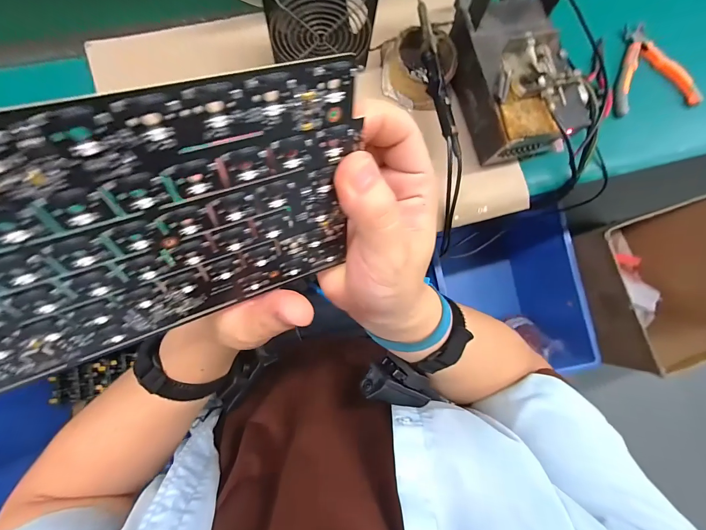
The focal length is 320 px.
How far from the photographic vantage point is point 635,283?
3.745 ft

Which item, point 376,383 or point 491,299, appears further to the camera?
point 491,299

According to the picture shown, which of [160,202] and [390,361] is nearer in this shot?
[160,202]

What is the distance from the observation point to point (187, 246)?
0.462ft

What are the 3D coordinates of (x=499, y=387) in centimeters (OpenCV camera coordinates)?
(14.2, 11.8, 31.3)

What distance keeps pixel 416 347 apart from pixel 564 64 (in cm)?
38.4

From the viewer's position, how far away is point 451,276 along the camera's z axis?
134.9 cm

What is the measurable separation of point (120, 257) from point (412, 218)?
140 mm

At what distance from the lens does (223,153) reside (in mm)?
116

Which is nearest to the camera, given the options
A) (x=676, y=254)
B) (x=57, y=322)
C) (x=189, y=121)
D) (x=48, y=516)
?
(x=189, y=121)

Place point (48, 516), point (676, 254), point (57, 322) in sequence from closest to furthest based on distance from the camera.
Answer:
point (57, 322)
point (48, 516)
point (676, 254)

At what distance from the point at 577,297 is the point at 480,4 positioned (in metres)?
0.835

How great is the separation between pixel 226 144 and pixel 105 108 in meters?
0.035

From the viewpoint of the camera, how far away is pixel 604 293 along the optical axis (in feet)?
3.029

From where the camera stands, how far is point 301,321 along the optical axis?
16.0 cm

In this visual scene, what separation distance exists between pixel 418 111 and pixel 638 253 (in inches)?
53.91

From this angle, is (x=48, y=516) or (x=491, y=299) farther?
(x=491, y=299)

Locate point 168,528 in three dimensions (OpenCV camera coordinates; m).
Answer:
(-0.119, 0.170, 0.211)

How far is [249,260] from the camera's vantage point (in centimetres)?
16.7

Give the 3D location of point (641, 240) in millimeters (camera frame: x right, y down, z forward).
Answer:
(1149, -97, 1272)

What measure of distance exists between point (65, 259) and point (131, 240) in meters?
0.022

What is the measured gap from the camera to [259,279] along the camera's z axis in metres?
0.184

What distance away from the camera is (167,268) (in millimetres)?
145
